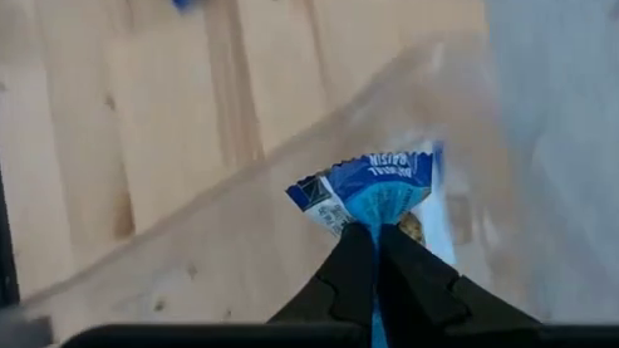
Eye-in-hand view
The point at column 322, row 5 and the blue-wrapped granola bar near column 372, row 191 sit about 7.3in from each other.
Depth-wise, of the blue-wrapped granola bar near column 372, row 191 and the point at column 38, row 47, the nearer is the blue-wrapped granola bar near column 372, row 191.
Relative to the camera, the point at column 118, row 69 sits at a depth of 11.0in.
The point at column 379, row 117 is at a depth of 9.9in.
